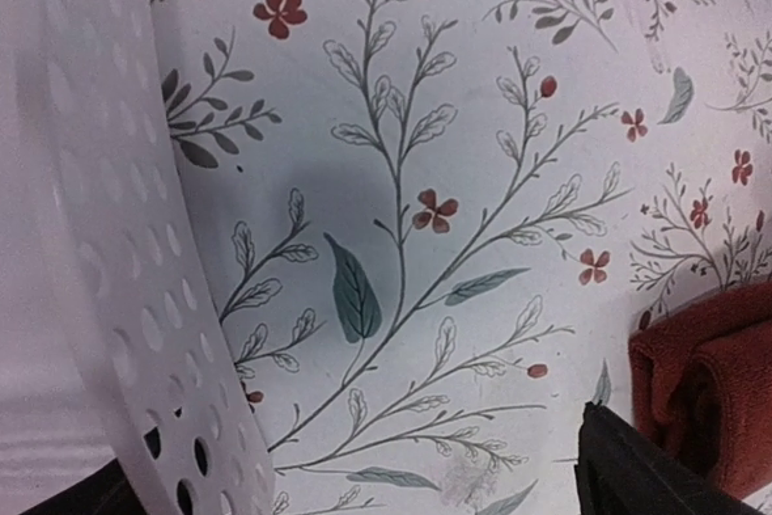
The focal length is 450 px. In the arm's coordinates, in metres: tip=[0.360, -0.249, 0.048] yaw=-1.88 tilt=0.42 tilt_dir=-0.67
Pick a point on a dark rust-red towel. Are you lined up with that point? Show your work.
Dark rust-red towel: pixel (724, 374)
Going straight down, the gripper lands at: (372, 365)
Offset right in the picture ≈ 0.114 m
Offset up in the picture ≈ -0.005 m
Picture right, in the arm's axes = (cos(yaw), sin(yaw)) = (cos(-1.88), sin(-1.88)) = (-0.304, -0.953)
Picture up, in the arm's axes = (-sin(yaw), cos(yaw)) = (0.953, -0.304)
Move = offset right × picture right + offset up × picture up = 0.114 × (-0.304, -0.953) + (-0.005) × (0.953, -0.304) = (-0.039, -0.107) m
New position = tip + move = (0.360, -0.249) + (-0.039, -0.107) = (0.321, -0.356) m
Length of the move = √((-0.039)² + (-0.107)²) = 0.114 m
Lined up (within 0.02 m)? 0.114 ≥ 0.02, so no
